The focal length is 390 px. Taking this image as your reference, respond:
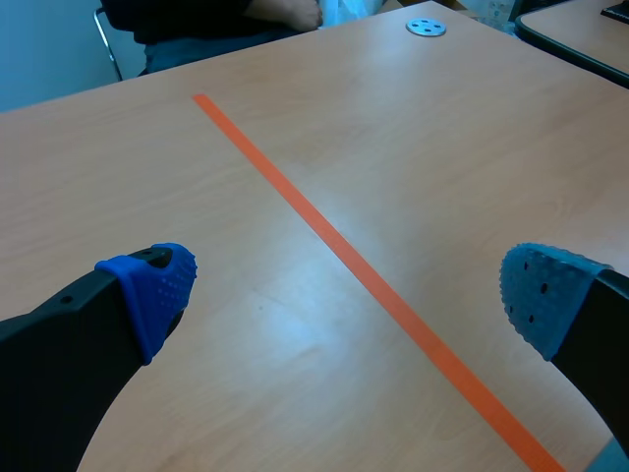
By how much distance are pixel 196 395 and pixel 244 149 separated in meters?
0.301

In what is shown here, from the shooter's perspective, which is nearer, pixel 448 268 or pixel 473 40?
pixel 448 268

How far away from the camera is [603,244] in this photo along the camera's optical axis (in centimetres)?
40.9

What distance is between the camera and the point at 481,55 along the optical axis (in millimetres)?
681

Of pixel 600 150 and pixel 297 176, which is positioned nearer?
pixel 297 176

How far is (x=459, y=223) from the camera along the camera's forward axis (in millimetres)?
420

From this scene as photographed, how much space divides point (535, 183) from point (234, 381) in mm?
412

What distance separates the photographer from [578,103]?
592 mm

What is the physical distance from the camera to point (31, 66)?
866mm

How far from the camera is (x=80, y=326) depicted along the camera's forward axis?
0.074 metres

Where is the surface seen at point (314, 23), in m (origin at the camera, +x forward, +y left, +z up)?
(0.940, 0.007, 0.543)

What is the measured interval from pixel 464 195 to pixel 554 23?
60.0 cm

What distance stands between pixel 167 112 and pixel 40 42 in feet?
1.970

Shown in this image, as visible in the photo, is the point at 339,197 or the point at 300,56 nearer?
the point at 339,197

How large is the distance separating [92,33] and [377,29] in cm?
70.4

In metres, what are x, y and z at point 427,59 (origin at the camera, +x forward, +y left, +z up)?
(0.662, -0.188, 0.319)

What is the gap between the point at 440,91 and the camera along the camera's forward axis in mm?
594

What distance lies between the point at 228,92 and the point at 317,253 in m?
0.321

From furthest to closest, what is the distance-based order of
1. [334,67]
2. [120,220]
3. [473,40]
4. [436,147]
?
[473,40] → [334,67] → [436,147] → [120,220]

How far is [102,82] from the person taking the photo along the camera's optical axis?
100.1 centimetres

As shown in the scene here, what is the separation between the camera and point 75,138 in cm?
48.4

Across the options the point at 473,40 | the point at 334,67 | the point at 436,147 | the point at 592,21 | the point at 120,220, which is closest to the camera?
the point at 120,220

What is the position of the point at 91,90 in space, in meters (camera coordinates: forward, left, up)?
(0.553, 0.327, 0.222)
